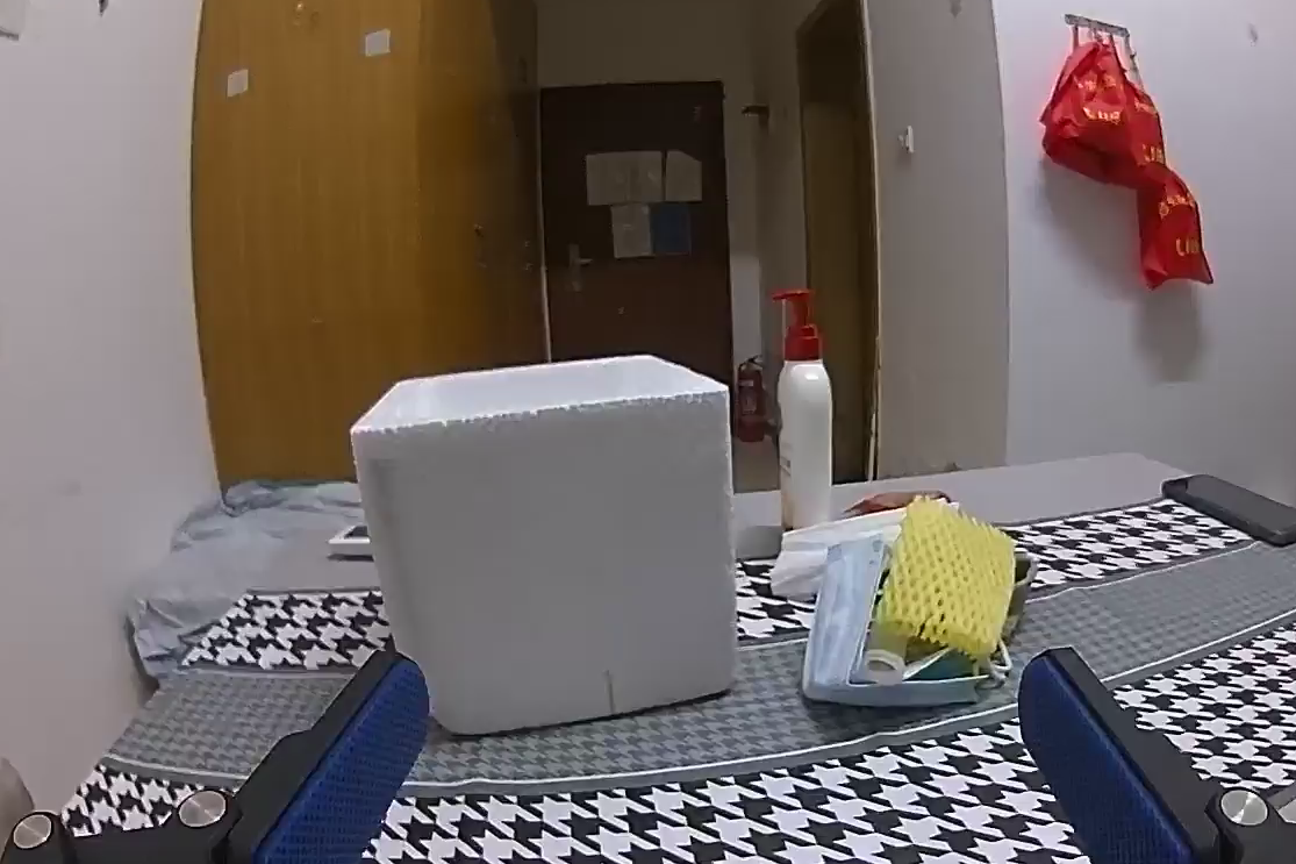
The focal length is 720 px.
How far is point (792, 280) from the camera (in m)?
3.278
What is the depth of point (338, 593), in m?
0.487
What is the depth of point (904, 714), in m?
0.334
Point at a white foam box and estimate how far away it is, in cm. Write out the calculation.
Pixel: (544, 511)
Edge pixels: (375, 565), (731, 520)
Size in pixels = √((731 - 375)² + (565 - 520)²) = 359 px
Physical size ≈ 16.7 cm
Distance from the camera = focal length × physical size / size in pixels = 720 × 16.7 / 359 = 33.5 cm
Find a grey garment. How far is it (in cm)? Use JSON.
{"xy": [228, 542], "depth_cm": 118.8}
